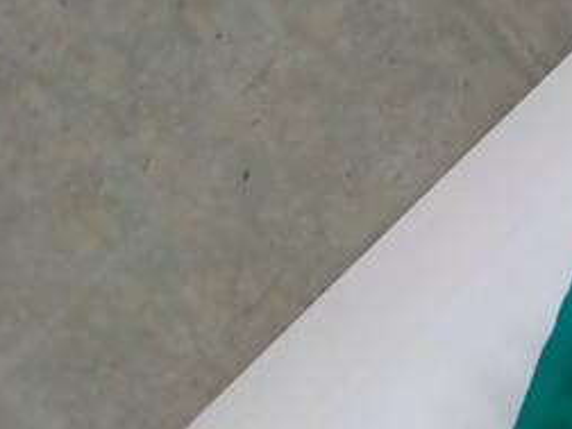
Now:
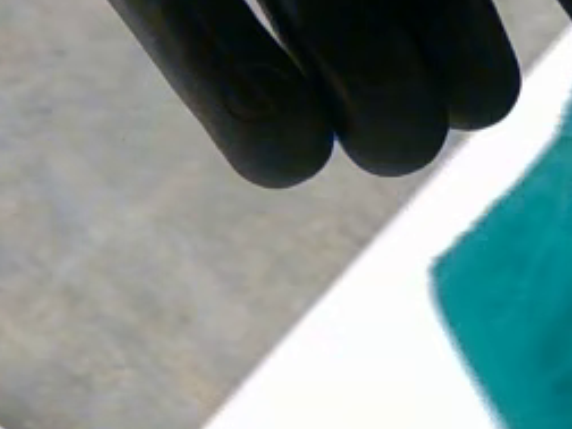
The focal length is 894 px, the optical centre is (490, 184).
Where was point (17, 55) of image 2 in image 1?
out of view
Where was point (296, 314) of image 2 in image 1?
out of view
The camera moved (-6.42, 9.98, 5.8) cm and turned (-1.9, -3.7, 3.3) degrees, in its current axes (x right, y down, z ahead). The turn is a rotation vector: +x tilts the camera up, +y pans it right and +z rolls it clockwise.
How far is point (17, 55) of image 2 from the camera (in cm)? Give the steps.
Match in image 1: out of view, so can't triangulate
Depth by eye ≈ 51.9 cm
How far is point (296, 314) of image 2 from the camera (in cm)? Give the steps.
Match in image 1: out of view, so can't triangulate
Depth by eye ≈ 59.6 cm
